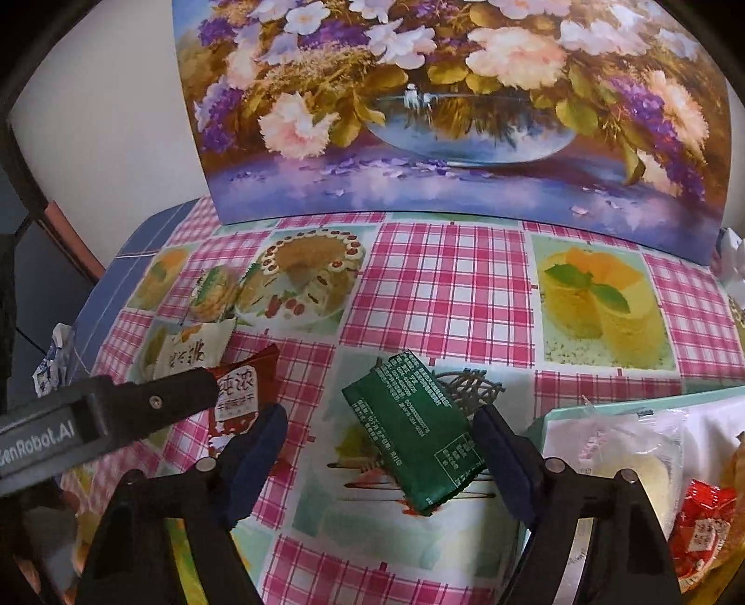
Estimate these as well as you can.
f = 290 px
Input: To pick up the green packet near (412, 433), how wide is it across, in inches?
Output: Roughly 1.6 in.
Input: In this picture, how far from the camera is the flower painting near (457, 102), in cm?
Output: It's roughly 16.0 cm from the lens.
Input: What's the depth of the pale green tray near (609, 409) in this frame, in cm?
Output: 9.6 cm or so.
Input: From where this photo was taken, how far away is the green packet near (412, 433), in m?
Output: That's 0.120 m.
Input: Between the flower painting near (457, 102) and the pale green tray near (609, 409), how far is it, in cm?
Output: approx 22.3 cm
